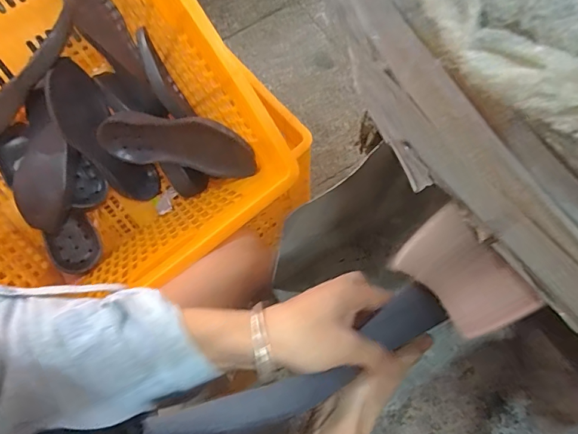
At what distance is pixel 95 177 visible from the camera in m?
0.814

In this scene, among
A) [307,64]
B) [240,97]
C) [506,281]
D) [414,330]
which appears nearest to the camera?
[506,281]

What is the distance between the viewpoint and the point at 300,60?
1.276 meters

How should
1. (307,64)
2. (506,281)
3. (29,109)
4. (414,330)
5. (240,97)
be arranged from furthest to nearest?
1. (307,64)
2. (29,109)
3. (240,97)
4. (414,330)
5. (506,281)

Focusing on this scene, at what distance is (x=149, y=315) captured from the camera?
0.280 metres

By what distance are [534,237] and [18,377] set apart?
302mm

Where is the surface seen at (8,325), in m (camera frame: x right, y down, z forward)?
(-0.185, 0.071, 0.275)

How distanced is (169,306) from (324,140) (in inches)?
37.40

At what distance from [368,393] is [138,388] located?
166mm

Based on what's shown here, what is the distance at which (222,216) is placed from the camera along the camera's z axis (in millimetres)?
619

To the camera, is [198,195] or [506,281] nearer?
[506,281]

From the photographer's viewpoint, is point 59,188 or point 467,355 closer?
point 467,355

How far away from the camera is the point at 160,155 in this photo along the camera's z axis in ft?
2.525

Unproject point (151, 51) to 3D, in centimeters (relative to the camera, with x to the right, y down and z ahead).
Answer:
(-24.4, -29.4, 74.3)

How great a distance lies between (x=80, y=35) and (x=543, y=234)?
876 mm

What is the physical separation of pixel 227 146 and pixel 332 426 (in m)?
0.488

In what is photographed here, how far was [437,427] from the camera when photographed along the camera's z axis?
1.893 ft

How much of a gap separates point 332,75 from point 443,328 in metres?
0.853

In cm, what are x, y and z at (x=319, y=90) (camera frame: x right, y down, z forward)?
(8.9, -37.3, 123.6)

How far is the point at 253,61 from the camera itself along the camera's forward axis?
1.288m

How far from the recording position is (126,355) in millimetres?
279

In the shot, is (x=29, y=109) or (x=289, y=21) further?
(x=289, y=21)

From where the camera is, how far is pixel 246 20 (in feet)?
4.452
